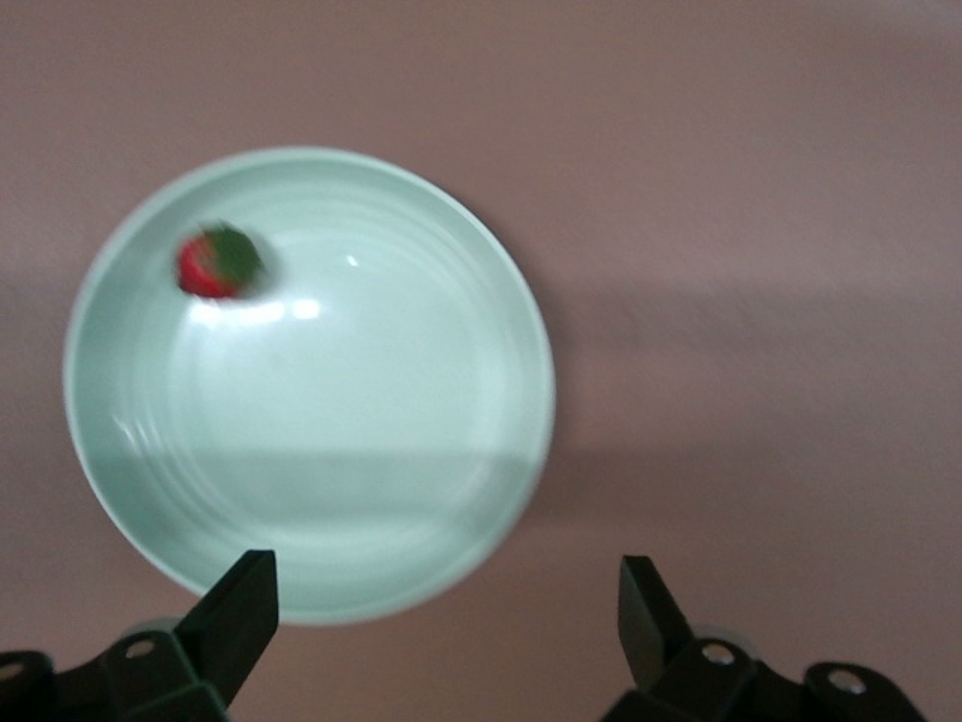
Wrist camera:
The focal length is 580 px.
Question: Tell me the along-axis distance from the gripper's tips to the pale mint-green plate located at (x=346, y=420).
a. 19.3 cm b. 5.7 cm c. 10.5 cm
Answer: c.

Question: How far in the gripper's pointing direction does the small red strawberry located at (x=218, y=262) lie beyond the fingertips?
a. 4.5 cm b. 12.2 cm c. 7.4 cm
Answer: c.

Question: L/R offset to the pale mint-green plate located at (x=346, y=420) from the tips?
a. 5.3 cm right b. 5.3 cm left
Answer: b.

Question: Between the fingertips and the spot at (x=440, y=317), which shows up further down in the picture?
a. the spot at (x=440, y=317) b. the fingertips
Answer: b.

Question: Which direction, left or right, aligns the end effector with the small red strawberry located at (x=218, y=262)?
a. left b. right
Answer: a.

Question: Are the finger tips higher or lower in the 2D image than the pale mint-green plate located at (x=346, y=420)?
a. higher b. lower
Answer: b.

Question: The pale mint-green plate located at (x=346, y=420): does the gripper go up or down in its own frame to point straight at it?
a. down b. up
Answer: b.

